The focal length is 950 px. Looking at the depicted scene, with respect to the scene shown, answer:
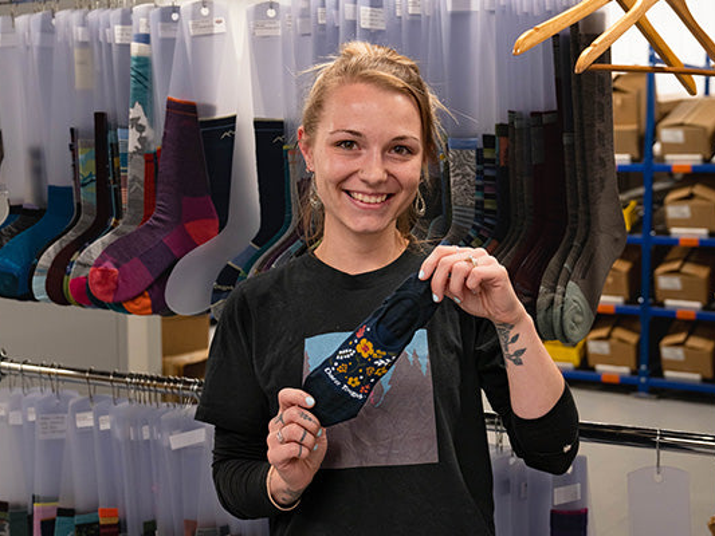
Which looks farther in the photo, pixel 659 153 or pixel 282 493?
pixel 659 153

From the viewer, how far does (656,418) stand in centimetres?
585

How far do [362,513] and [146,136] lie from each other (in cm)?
119

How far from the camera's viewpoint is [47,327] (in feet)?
11.2

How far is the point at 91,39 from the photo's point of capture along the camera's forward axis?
2.39 meters

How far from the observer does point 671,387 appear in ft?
20.5

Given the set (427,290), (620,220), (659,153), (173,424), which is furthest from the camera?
(659,153)

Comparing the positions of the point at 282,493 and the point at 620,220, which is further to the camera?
the point at 620,220

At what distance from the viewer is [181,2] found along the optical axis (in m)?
2.61

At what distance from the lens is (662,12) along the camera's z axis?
21.9ft

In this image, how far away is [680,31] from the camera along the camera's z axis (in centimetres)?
657

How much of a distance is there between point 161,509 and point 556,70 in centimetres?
141

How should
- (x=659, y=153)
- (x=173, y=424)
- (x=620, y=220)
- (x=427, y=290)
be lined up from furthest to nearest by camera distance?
(x=659, y=153)
(x=173, y=424)
(x=620, y=220)
(x=427, y=290)

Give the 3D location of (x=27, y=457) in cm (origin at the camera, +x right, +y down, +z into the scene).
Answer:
(-86, 50, 251)

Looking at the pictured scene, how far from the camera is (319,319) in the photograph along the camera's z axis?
5.00 ft

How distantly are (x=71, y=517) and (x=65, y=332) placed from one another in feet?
3.74

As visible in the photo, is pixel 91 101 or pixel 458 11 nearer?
pixel 458 11

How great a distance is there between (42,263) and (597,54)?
1.45 m

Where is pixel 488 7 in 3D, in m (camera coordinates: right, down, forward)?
(0.28, -0.55, 2.00)

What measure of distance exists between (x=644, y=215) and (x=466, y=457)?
508cm

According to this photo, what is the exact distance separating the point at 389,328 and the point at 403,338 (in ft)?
0.08

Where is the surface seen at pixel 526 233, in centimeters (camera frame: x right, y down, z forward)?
(35, -7, 198)

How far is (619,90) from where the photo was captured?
605 centimetres
